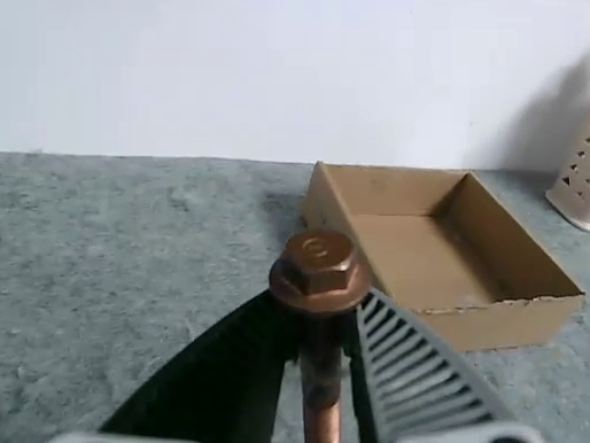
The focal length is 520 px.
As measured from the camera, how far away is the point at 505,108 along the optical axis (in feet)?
1.896

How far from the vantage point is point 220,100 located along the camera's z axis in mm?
460

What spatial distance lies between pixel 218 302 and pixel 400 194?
0.213 m

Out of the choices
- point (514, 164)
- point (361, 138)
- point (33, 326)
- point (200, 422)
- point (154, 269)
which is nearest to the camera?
point (200, 422)

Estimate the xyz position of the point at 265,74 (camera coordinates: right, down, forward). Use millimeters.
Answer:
(-26, -130, 458)

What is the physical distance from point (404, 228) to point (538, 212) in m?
0.203

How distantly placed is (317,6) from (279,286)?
0.372 metres

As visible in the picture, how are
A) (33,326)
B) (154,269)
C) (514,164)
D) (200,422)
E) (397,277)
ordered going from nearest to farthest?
(200,422) → (33,326) → (154,269) → (397,277) → (514,164)

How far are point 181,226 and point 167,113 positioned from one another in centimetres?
11.3

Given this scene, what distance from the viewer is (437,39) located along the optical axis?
0.494 metres

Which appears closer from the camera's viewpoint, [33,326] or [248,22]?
[33,326]

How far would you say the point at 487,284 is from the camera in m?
0.433

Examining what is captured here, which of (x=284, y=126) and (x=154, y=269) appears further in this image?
(x=284, y=126)

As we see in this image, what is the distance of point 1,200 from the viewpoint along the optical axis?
373 mm

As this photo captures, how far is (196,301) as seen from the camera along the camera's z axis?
339 millimetres

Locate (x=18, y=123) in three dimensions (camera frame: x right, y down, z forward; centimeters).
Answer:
(-21.5, -7.7, 41.7)

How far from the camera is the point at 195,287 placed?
0.350 metres

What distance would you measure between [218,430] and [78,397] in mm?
206

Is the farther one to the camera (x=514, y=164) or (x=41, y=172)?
(x=514, y=164)

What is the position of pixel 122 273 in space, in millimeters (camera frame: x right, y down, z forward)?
(-112, 34, 344)

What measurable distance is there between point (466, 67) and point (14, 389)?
47.5cm

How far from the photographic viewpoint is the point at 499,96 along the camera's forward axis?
565mm

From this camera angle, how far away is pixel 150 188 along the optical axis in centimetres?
42.7
